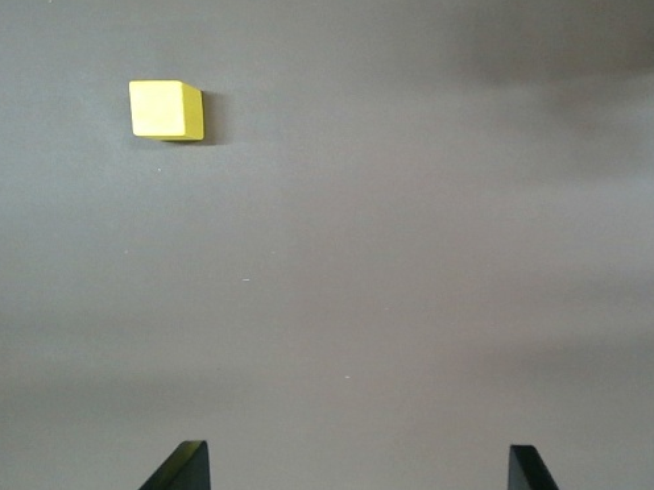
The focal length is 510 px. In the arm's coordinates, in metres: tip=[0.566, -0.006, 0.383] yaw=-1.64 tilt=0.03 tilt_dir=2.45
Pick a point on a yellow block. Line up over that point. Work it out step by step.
Yellow block: pixel (165, 108)
Going straight down, the gripper lands at: (389, 278)
Gap right in the picture ~ -0.203 m
Gap up in the picture ~ 0.169 m
Picture right, in the arm's axes = (cos(yaw), sin(yaw)) = (cos(-1.64), sin(-1.64)) = (-0.069, -0.998)
Picture up, in the arm's axes = (-sin(yaw), cos(yaw)) = (0.998, -0.069)
Move = gap right * picture right + gap up * picture up = -0.203 * (-0.069, -0.998) + 0.169 * (0.998, -0.069) = (0.183, 0.191) m
New position = tip + move = (0.566, -0.006) + (0.183, 0.191) = (0.749, 0.185) m
Length of the move = sqrt(0.183**2 + 0.191**2) = 0.265 m
Lined up before the move (within 0.02 m)? 0.265 >= 0.02, so no
